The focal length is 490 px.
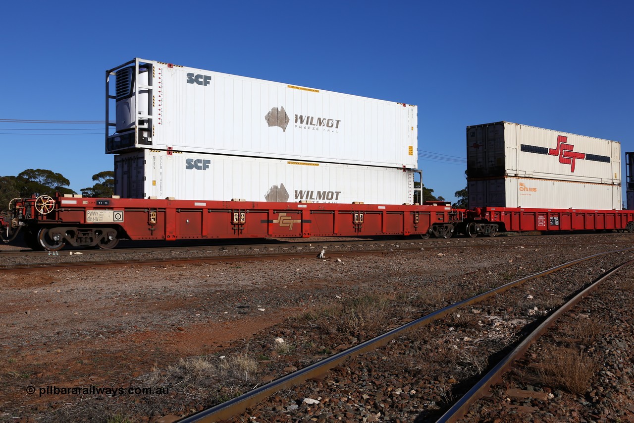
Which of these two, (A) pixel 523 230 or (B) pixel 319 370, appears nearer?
(B) pixel 319 370

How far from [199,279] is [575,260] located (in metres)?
10.8

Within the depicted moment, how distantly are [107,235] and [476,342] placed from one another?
11.9m

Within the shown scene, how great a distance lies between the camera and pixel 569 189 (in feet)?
89.3

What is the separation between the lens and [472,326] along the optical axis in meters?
6.23

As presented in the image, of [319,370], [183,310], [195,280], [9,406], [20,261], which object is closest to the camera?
[9,406]

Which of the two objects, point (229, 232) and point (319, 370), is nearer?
point (319, 370)

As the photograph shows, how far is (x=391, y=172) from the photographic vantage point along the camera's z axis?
19922 mm

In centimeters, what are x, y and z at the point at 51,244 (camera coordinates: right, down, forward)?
(-748, 92, 1380)

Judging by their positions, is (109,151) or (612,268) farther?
(109,151)

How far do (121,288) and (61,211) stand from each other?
5.61 m

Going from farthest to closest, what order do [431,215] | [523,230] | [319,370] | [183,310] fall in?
[523,230] > [431,215] > [183,310] > [319,370]

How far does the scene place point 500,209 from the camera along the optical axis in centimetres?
2345

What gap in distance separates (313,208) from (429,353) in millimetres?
12424

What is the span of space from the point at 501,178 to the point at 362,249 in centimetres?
1062

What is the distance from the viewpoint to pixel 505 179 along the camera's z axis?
23766 millimetres

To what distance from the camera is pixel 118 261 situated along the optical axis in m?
12.1

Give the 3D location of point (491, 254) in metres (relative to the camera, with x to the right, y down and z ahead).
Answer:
(5.76, 1.42, 16.17)

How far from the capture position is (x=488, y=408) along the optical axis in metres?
3.64

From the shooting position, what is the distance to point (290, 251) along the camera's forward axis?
51.8ft

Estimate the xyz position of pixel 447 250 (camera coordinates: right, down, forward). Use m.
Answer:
(4.52, 1.35, 16.97)

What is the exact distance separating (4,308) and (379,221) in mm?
13907

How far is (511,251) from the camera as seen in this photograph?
17.2 metres
